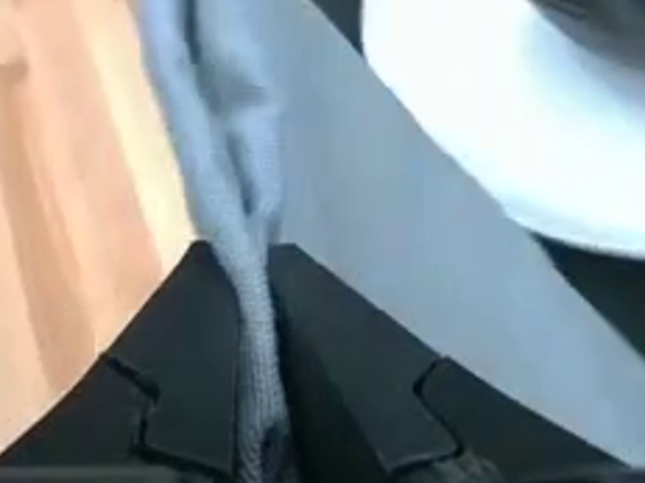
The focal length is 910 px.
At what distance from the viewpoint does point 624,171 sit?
1.162 feet

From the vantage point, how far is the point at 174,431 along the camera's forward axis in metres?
0.064

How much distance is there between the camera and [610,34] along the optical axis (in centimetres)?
30.1

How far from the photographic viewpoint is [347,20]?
0.446 metres

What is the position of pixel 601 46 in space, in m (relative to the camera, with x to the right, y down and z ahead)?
(0.091, -0.065, 0.313)

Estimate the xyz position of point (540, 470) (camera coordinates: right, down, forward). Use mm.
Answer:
(14, 15, 64)

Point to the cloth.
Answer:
(252, 171)

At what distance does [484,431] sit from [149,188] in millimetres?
403

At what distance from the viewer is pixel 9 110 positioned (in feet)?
1.747

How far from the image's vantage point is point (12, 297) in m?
0.464

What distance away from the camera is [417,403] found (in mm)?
72

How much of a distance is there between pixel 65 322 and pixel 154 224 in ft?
0.214

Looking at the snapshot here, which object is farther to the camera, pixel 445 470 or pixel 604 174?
pixel 604 174

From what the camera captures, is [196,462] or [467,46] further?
[467,46]

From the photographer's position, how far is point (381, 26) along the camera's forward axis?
1.339 feet

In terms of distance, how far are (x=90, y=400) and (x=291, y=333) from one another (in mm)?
25

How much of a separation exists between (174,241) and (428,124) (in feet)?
0.436
